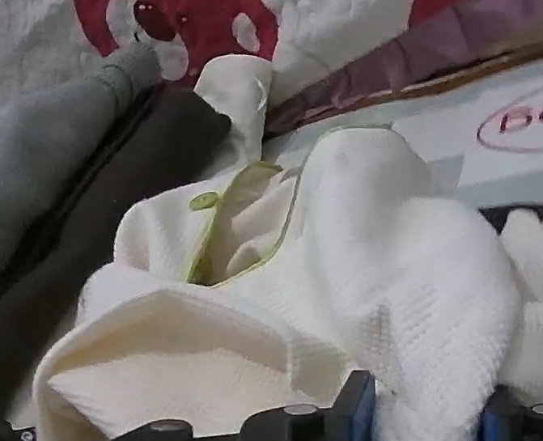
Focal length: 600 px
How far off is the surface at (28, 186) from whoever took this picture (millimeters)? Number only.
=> 412
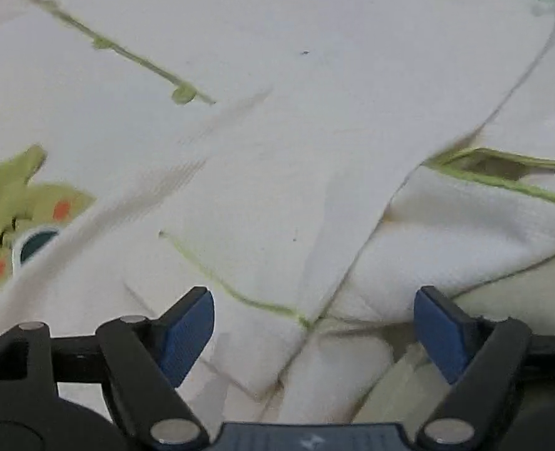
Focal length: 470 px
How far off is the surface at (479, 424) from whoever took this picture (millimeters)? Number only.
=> 62
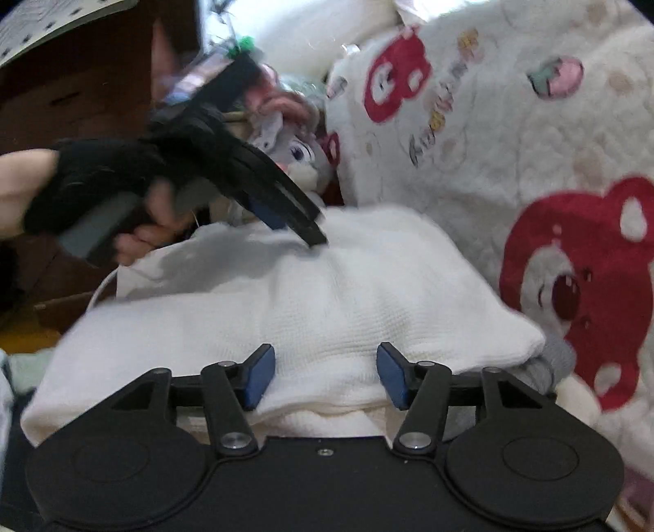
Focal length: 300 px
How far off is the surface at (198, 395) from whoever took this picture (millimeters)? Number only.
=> 78
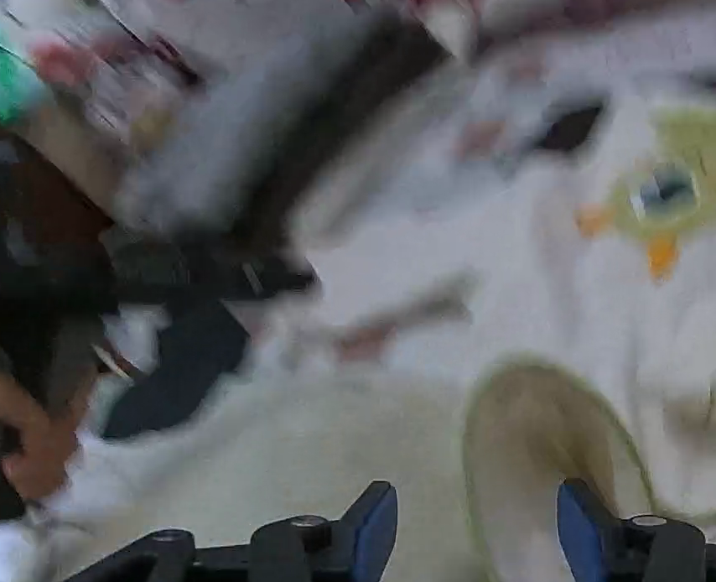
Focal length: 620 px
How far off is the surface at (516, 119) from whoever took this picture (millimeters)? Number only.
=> 626
